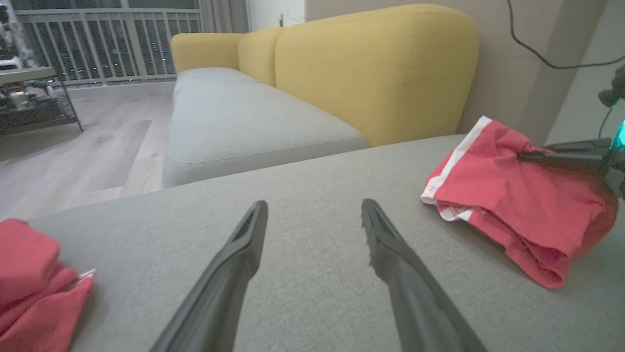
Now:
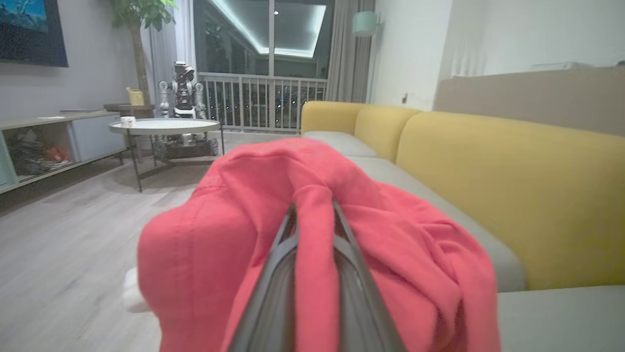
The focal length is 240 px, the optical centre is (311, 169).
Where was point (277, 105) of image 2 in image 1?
[143, 47]
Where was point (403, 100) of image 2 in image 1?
[280, 23]
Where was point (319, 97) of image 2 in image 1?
[194, 31]
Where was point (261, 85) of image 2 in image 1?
[115, 21]
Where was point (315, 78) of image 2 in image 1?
[185, 9]
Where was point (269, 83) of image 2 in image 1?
[124, 19]
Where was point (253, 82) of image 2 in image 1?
[102, 19]
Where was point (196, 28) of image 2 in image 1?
out of view
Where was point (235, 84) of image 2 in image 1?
[77, 23]
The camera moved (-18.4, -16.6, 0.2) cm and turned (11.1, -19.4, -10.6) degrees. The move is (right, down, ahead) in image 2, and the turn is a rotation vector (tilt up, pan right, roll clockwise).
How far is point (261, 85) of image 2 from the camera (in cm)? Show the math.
Match in image 1: (115, 21)
Lens distortion: too large to triangulate
Estimated depth ≈ 324.1 cm
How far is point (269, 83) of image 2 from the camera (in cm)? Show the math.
Match in image 1: (124, 19)
Lens distortion: too large to triangulate
Estimated depth ≈ 323.4 cm
